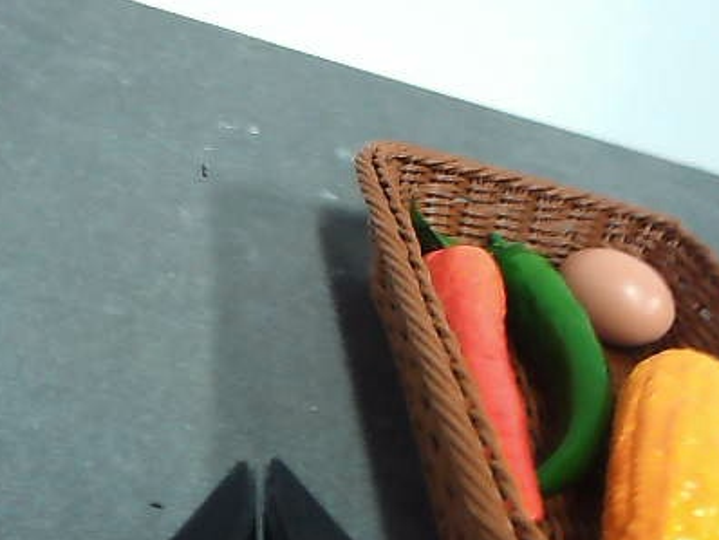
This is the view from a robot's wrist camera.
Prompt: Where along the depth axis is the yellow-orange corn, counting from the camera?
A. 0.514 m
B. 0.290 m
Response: B.

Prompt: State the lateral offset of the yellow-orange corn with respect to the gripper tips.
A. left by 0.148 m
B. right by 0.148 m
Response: B.

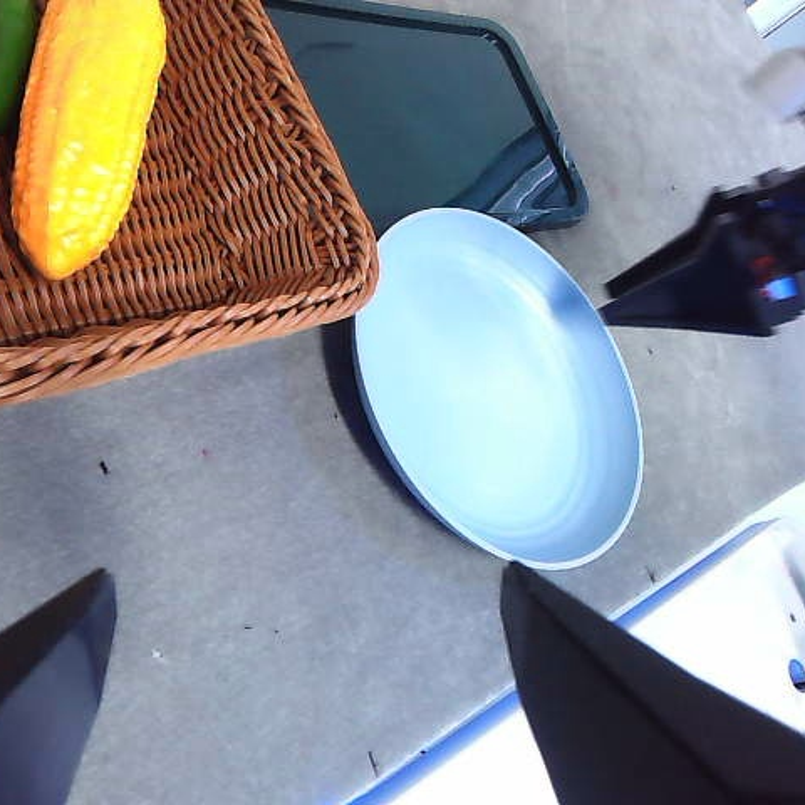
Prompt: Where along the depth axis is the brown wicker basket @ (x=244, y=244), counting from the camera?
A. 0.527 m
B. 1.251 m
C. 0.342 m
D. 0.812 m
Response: C.

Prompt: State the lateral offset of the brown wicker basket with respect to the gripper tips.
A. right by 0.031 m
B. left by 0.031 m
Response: B.

